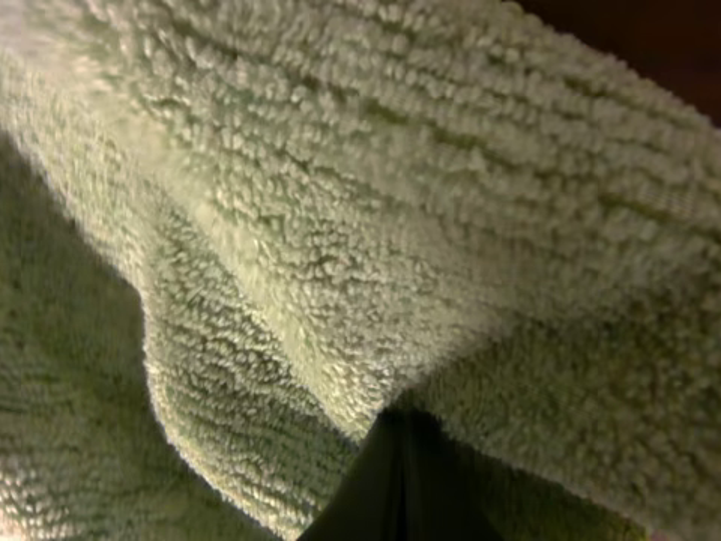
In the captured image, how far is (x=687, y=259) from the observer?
0.199ft

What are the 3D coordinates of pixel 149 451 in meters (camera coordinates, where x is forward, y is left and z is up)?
(0.130, 0.054, -0.047)

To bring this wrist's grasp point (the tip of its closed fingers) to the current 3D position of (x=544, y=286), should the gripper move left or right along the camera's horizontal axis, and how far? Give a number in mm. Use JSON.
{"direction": "right", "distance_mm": 19}

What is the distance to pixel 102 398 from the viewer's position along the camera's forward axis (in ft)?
0.420

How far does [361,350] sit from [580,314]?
1.47 inches

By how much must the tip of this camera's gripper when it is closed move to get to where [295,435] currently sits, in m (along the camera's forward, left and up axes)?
(0.012, 0.022, -0.001)

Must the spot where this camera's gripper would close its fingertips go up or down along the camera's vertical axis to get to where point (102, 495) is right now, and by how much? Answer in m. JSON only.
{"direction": "down", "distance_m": 0.021}

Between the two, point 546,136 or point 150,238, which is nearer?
point 546,136

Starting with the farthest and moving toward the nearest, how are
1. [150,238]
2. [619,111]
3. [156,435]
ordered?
[156,435]
[150,238]
[619,111]

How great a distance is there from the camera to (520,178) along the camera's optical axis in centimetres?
6.5

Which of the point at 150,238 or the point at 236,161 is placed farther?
the point at 150,238

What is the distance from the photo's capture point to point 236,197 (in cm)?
8.4

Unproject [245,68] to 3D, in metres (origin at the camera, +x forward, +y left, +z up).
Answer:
(0.075, 0.017, 0.031)

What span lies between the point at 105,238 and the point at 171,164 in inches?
1.40

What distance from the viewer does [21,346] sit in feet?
0.400

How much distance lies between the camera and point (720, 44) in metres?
0.069

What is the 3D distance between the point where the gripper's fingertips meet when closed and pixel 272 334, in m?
0.034

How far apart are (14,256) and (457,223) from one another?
0.108m

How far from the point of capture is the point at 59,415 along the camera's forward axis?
123 mm

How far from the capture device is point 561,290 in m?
0.068

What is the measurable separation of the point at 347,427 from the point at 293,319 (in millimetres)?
26

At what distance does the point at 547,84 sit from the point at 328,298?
1.87 inches

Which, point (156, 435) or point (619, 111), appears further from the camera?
point (156, 435)

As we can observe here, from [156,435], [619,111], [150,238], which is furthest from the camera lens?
[156,435]

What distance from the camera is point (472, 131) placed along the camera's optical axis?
0.066 metres

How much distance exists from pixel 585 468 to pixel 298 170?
65mm

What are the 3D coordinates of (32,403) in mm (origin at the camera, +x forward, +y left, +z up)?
(121, 77, -31)
